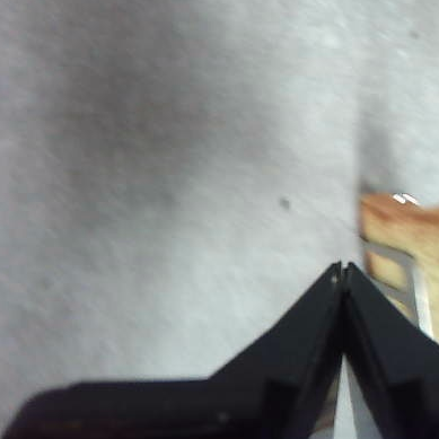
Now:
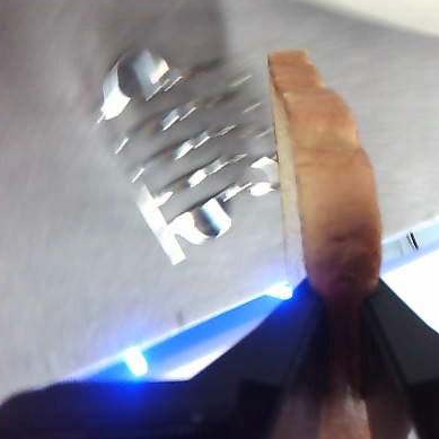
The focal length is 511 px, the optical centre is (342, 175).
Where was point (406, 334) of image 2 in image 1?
on the gripper
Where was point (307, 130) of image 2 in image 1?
moved
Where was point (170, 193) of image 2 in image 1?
hidden
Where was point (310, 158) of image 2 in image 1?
moved
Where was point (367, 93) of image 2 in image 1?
out of view
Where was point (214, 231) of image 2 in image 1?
hidden
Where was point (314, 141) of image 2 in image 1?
moved
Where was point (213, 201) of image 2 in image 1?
hidden
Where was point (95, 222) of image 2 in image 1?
hidden
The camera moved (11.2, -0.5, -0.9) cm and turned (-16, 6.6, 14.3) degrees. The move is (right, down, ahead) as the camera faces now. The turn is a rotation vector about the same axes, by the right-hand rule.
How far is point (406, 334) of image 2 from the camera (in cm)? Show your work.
In image 1: it moves with the camera, so can't triangulate
Depth ≈ 9.2 cm
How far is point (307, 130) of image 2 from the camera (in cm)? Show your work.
In image 1: it moved, so can't triangulate
Depth ≈ 11.7 cm
